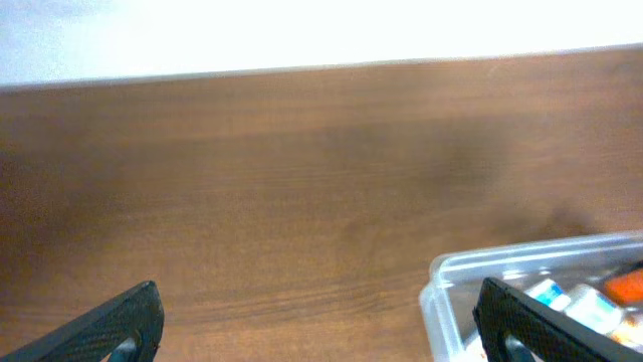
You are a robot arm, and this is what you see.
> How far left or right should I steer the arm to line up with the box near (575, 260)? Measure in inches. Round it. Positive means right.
11
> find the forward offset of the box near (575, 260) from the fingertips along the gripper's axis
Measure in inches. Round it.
9
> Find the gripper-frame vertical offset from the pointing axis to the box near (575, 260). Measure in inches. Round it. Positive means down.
7
